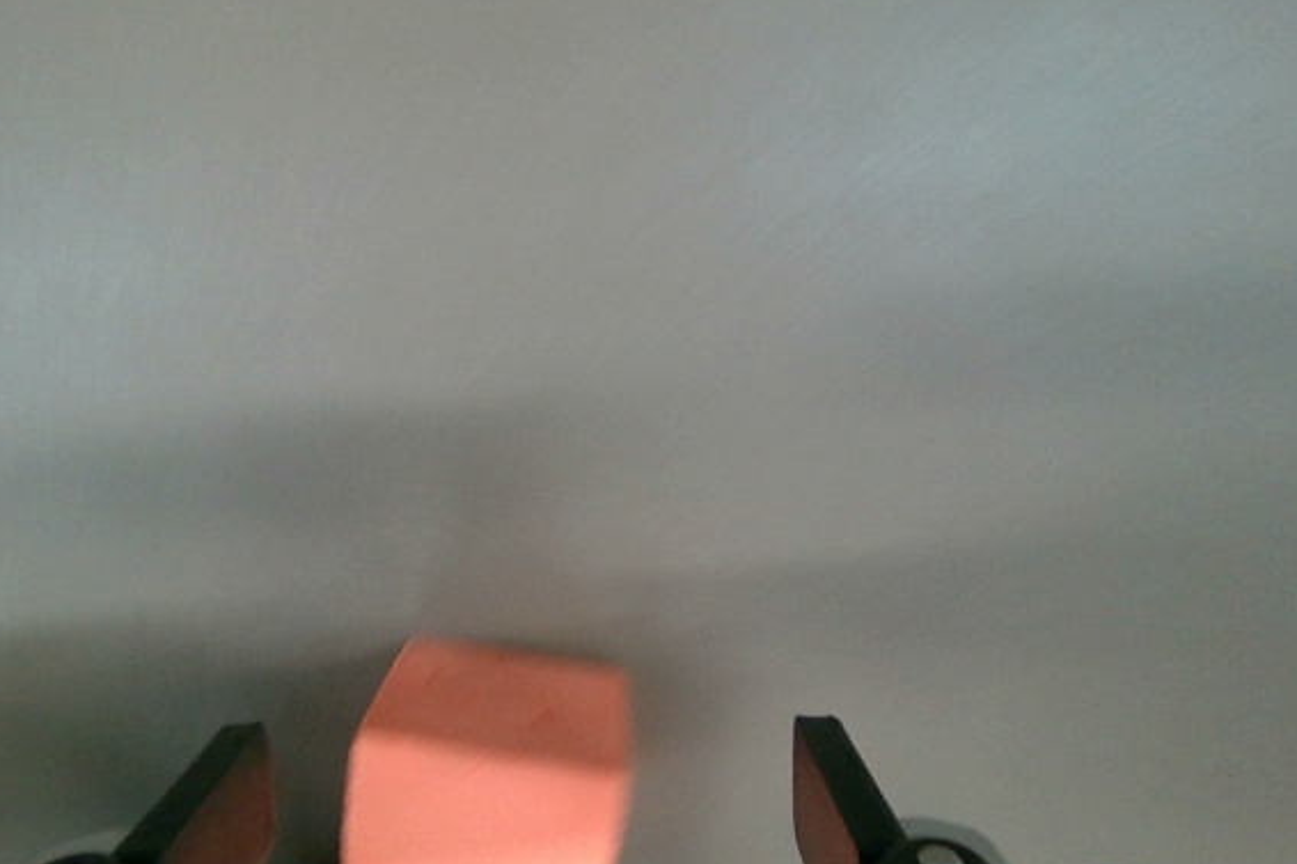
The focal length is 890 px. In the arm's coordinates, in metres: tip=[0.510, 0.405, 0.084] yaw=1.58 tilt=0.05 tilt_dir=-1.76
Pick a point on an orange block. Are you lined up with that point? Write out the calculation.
Orange block: at (491, 752)
Going straight down, the gripper lands at: (565, 592)
Gap right in the picture ≈ -0.013 m
Gap up in the picture ≈ -0.018 m
Picture right, in the arm's axes = (cos(yaw), sin(yaw)) = (cos(1.58), sin(1.58)) = (-0.009, 1.000)
Picture up, in the arm's axes = (-sin(yaw), cos(yaw)) = (-1.000, -0.009)
Move = gap right × picture right + gap up × picture up = -0.013 × (-0.009, 1.000) + (-0.018) × (-1.000, -0.009) = (0.018, -0.013) m
Target = tip + move = (0.510, 0.405) + (0.018, -0.013) = (0.528, 0.392) m
Length of the move = √(0.018² + (-0.013)²) = 0.022 m
Lined up (within 0.02 m)? 0.022 ≥ 0.02, so no
